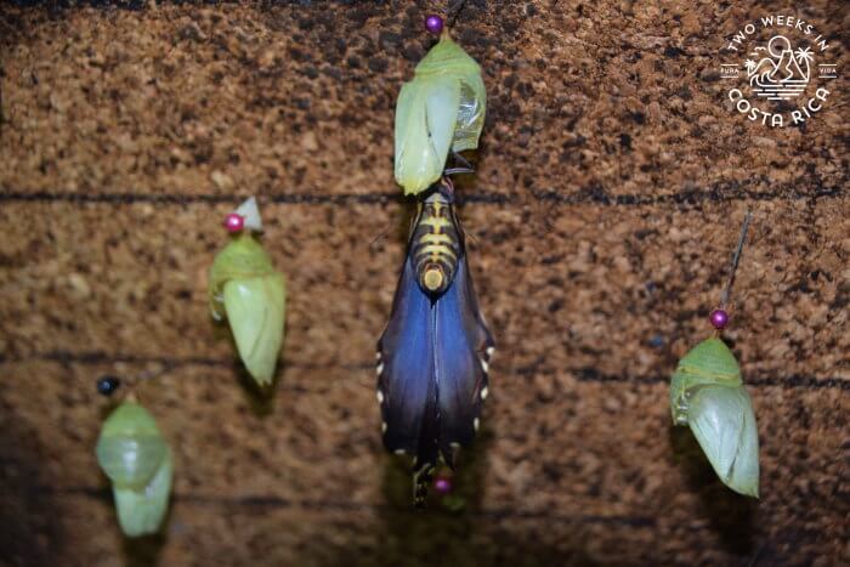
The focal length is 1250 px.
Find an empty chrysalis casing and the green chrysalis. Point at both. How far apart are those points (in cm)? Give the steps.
Empty chrysalis casing: pixel (437, 114), depth ≈ 24.8 cm
Green chrysalis: pixel (250, 298), depth ≈ 26.6 cm
Gap across the image ≈ 5.4 cm
Depth gap = 26.6 − 24.8 = 1.8 cm
Total distance = √(gap across the image² + depth gap²) = √(5.4² + 1.8²) = 5.7 cm
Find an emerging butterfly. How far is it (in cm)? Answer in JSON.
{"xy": [432, 345], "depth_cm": 25.4}
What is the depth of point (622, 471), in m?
0.297
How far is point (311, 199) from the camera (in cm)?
28.6
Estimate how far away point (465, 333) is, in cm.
25.5
